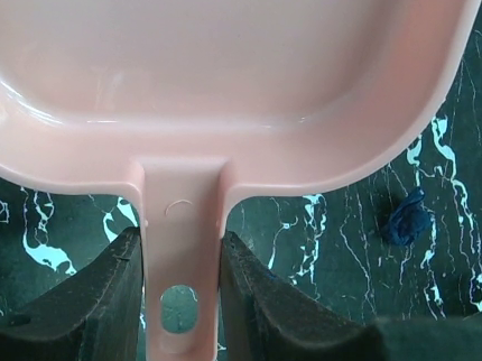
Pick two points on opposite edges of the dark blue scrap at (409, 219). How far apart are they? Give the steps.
Actual span ≈ 3.1 cm
Endpoints: (397, 207), (422, 233)
Span in the image = √((422 - 397)² + (233 - 207)²) = 36 px
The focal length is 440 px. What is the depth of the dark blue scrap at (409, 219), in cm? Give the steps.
Distance = focal length × actual span / span in the image = 440 × 3.1 / 36 = 37.9 cm
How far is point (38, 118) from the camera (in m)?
0.14
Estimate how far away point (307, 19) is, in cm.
12.6
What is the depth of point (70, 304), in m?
0.08
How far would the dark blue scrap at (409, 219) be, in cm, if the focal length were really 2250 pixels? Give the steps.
Distance = focal length × actual span / span in the image = 2250 × 3.1 / 36 = 193.8 cm
